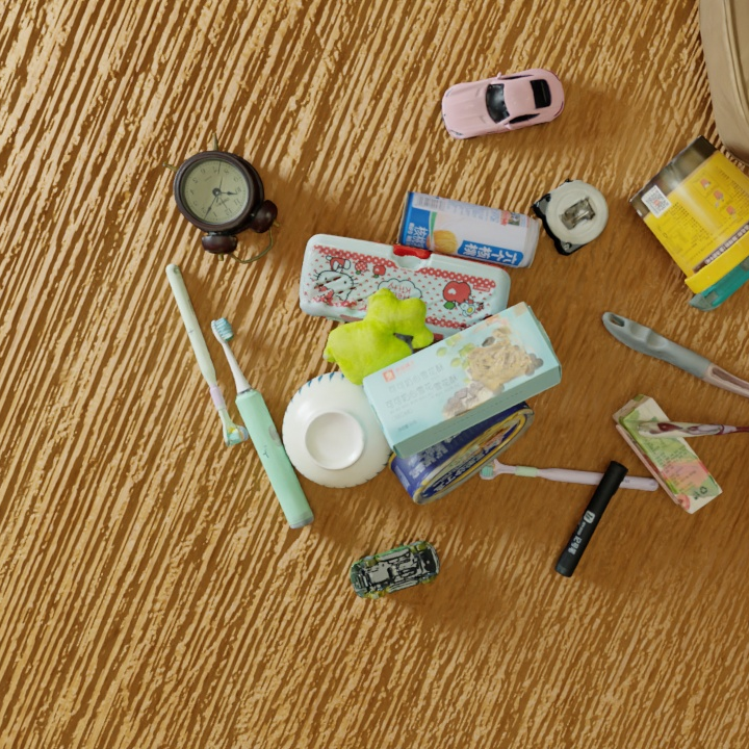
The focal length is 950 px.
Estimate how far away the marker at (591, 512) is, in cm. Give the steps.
Edge pixels: (620, 463), (560, 574)
Actual size across the view ≈ 13.1 cm
Size in the image = √((620 − 560)² + (574 − 463)²) = 126 px
Depth = focal length × actual size / size in the image = 950 × 13.1 / 126 = 98.8 cm
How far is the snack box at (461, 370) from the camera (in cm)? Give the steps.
Edge pixels: (379, 421), (549, 339)
Actual size across the view ≈ 17.7 cm
Size in the image = √((549 − 379)² + (421 − 339)²) = 189 px
Depth = focal length × actual size / size in the image = 950 × 17.7 / 189 = 89.0 cm
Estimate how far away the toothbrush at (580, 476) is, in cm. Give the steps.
Edge pixels: (481, 469), (657, 481)
Actual size across the view ≈ 18.2 cm
Size in the image = √((657 − 481)² + (481 − 469)²) = 176 px
Depth = focal length × actual size / size in the image = 950 × 18.2 / 176 = 98.2 cm
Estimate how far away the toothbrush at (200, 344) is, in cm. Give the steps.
Edge pixels: (174, 264), (238, 444)
Actual size across the view ≈ 19.0 cm
Size in the image = √((238 − 174)² + (444 − 264)²) = 191 px
Depth = focal length × actual size / size in the image = 950 × 19.0 / 191 = 94.5 cm
